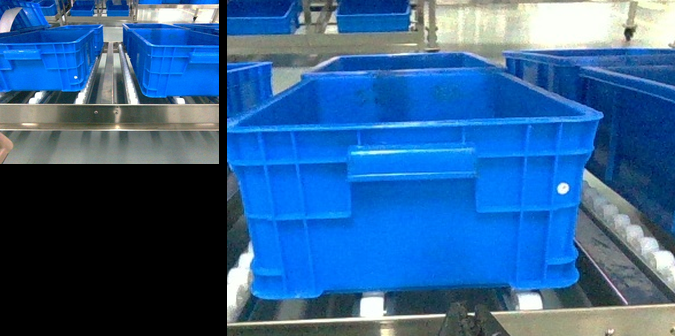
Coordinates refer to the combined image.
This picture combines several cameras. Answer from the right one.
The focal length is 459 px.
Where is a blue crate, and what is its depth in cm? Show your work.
Pixel: (410, 184)
Edges: (238, 181), (582, 167)
Apparent size = √((582 - 238)² + (181 - 167)²) = 344 px
Real size ≈ 29.2 cm
Distance from the camera = focal length × real size / apparent size = 459 × 29.2 / 344 = 39.0 cm
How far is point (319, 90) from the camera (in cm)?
75.9
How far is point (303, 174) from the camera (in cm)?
38.2
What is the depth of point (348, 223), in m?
0.402
